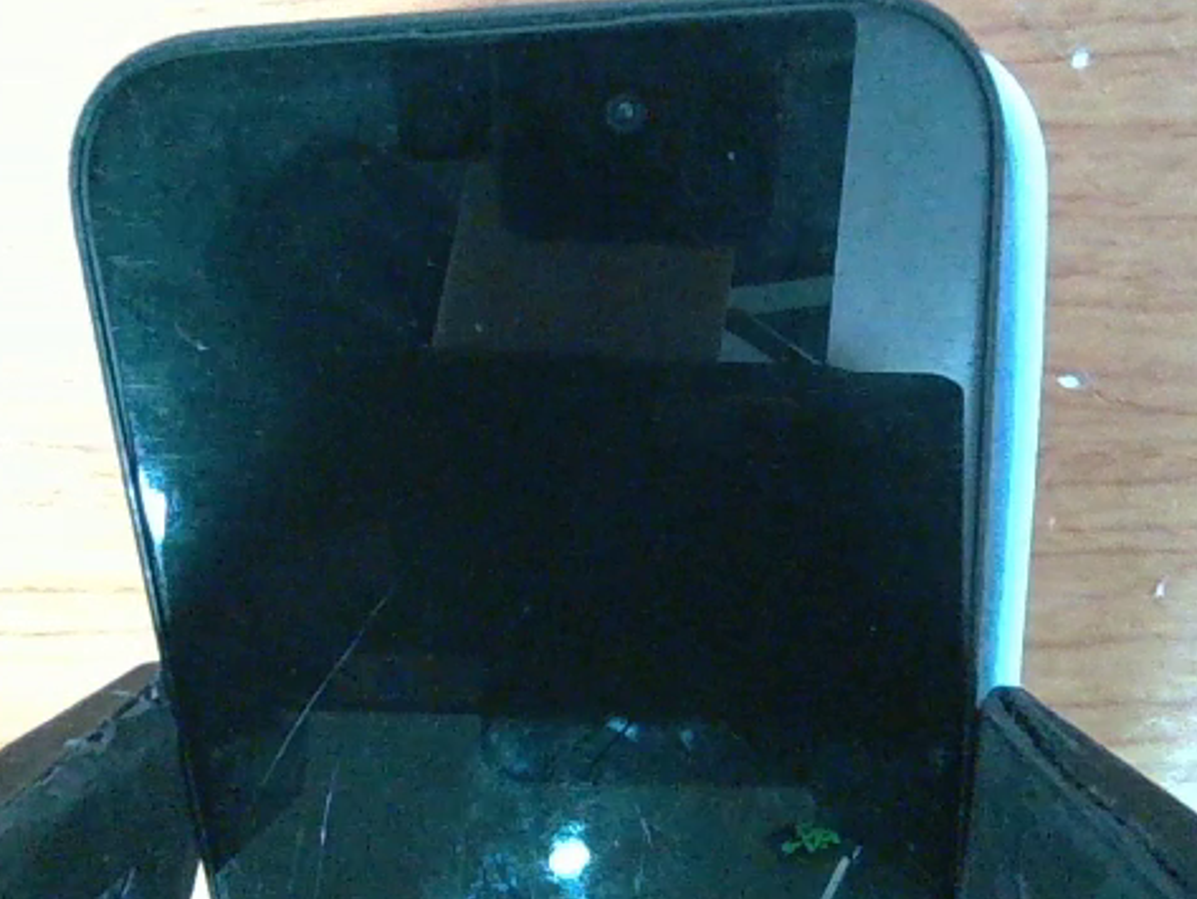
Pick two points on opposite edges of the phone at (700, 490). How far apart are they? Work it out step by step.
Actual size ≈ 8.6 cm
Opposite edges: (130, 490), (1031, 490)
Size in the image = 1031 − 130 = 901 px
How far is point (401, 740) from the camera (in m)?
0.084
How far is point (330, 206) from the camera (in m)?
0.074
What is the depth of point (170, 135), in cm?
7.4
